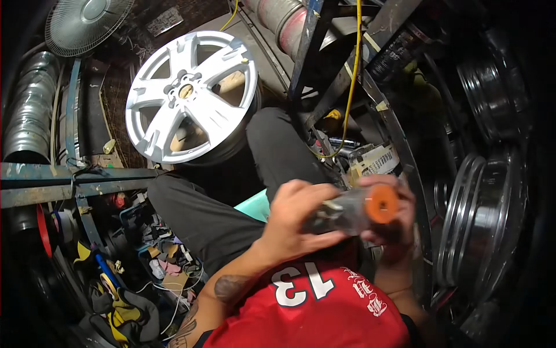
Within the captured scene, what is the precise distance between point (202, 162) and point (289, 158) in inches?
14.23

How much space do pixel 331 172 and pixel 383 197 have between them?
2.829 ft

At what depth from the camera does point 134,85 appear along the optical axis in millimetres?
477

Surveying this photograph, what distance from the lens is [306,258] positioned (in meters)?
0.357

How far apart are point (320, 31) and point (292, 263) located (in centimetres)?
56.7

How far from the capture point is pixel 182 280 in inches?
28.70

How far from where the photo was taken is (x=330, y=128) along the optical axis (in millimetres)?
855

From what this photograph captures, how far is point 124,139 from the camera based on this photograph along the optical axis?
725mm

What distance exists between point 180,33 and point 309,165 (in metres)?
1.363

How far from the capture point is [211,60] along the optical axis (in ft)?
1.558

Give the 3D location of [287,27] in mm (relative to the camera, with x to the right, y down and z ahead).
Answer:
(67, -564, 527)

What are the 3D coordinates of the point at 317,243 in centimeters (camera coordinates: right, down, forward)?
(6.4, 9.8, 22.2)

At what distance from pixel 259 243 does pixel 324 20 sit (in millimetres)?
495

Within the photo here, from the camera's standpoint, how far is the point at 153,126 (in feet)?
1.519

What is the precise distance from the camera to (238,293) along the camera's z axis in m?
0.300

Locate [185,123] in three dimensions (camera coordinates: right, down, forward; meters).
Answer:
(-0.352, -0.199, 0.664)

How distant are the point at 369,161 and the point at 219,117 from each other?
0.585 m

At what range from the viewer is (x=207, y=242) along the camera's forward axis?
0.398 m
